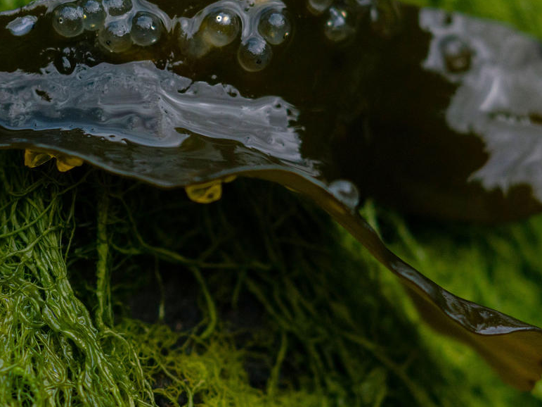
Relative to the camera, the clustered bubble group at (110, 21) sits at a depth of 11.1 cm.
